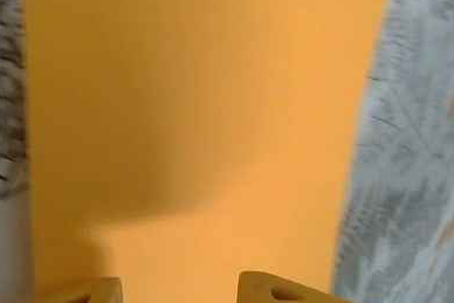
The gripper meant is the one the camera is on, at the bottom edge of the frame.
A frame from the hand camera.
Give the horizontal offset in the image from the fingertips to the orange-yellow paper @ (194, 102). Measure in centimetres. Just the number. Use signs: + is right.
0.3

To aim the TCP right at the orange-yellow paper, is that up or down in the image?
up

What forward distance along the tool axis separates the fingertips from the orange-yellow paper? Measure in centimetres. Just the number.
2.5

